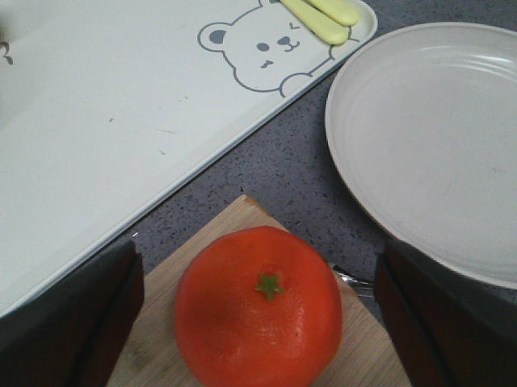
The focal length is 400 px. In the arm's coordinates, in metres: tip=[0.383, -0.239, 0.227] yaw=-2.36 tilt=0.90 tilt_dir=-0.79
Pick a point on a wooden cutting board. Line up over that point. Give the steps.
Wooden cutting board: pixel (367, 362)
Spot straight below the gripper: (253, 315)
Error right in the picture ~ 0.054 m
Error up in the picture ~ -0.008 m
Picture right, in the arm's axes = (cos(yaw), sin(yaw)) = (cos(-2.36), sin(-2.36)) = (-0.710, -0.704)
Picture up, in the arm's axes = (-sin(yaw), cos(yaw)) = (0.704, -0.710)
Move = error right * picture right + error up * picture up = 0.054 * (-0.710, -0.704) + (-0.008) * (0.704, -0.710) = (-0.044, -0.032) m
New position = tip + move = (0.383, -0.239) + (-0.044, -0.032) = (0.339, -0.271) m
Distance to move = sqrt((-0.044)**2 + (-0.032)**2) = 0.054 m
Already lined up (within 0.02 m)? 0.054 >= 0.02, so no
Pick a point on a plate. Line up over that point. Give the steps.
Plate: pixel (421, 114)
Spot straight below the gripper: (253, 315)
Error right in the picture ~ 0.116 m
Error up in the picture ~ 0.154 m
Picture right, in the arm's axes = (cos(yaw), sin(yaw)) = (cos(-2.36), sin(-2.36)) = (-0.710, -0.704)
Picture up, in the arm's axes = (-sin(yaw), cos(yaw)) = (0.704, -0.710)
Move = error right * picture right + error up * picture up = 0.116 * (-0.710, -0.704) + 0.154 * (0.704, -0.710) = (0.026, -0.191) m
New position = tip + move = (0.383, -0.239) + (0.026, -0.191) = (0.409, -0.430) m
Distance to move = sqrt(0.026**2 + (-0.191)**2) = 0.193 m
Already lined up (within 0.02 m)? 0.193 >= 0.02, so no
